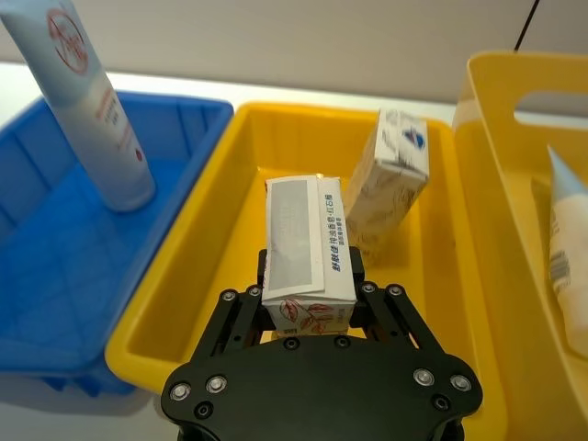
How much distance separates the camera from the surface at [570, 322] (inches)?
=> Depth: 9 in.
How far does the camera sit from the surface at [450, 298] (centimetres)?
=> Close to 21 cm.
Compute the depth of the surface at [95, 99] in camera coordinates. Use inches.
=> 9 in, roughly.
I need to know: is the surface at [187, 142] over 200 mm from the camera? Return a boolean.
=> true
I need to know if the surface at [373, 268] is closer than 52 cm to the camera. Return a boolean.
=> true
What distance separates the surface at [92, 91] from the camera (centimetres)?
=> That's 21 cm.
